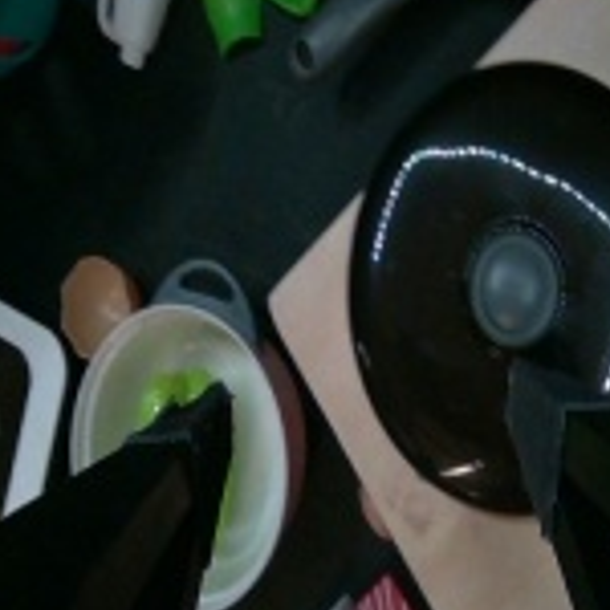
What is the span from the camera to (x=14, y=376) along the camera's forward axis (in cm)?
38.1

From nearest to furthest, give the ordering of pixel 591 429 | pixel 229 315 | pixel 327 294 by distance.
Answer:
pixel 591 429 → pixel 327 294 → pixel 229 315

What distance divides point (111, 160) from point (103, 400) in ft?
0.389

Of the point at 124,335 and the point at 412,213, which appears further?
the point at 124,335

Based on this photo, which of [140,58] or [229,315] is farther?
[140,58]

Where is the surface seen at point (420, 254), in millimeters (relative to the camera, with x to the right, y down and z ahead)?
(38, -13, 210)

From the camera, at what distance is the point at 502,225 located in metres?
0.197

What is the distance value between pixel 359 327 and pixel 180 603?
0.391 ft

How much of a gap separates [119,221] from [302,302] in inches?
7.54

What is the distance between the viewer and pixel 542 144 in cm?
20.0

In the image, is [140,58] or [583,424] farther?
[140,58]

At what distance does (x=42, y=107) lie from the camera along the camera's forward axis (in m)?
0.410

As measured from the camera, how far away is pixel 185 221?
1.238 feet

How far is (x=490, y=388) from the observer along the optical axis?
203 mm

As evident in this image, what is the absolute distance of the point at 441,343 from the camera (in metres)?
0.208

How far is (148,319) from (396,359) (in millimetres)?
154

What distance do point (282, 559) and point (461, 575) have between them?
0.514ft

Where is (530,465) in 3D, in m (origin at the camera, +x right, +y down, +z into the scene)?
(0.047, 0.025, 0.131)

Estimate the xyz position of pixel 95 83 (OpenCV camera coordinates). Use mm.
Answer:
(-127, -101, 397)

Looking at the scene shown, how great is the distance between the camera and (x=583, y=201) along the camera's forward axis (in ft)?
0.642

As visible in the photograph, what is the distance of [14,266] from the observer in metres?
0.417

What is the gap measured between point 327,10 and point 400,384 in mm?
162

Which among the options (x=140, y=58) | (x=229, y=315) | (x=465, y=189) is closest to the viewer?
(x=465, y=189)
